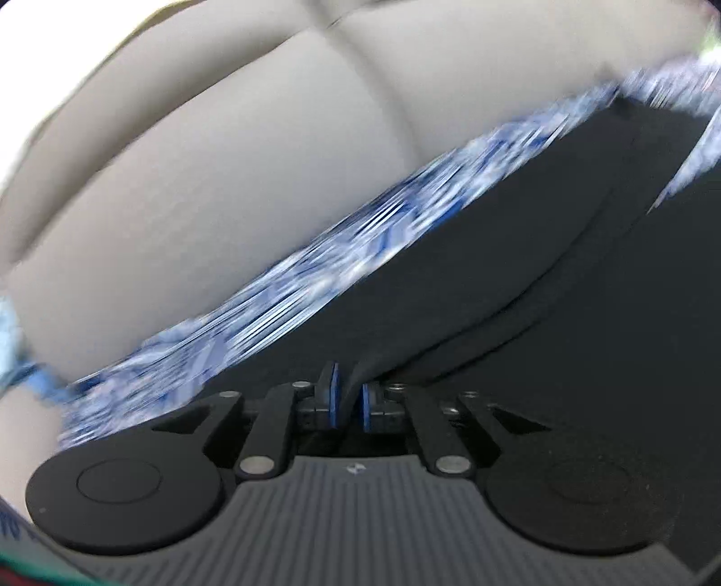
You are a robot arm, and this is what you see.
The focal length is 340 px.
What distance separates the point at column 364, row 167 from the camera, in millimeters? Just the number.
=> 410
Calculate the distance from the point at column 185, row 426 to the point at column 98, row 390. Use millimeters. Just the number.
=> 478
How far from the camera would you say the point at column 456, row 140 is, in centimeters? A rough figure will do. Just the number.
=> 42
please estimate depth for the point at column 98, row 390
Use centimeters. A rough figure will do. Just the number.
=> 38
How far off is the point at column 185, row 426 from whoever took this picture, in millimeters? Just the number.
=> 72
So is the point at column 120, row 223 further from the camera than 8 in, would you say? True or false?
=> true
